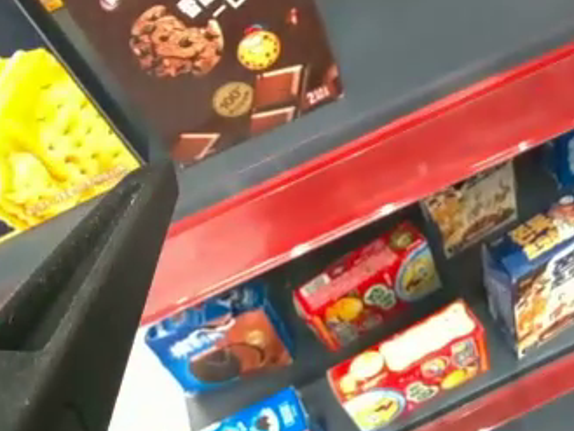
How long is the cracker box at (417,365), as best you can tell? Roughly 0.148 meters at its longest.
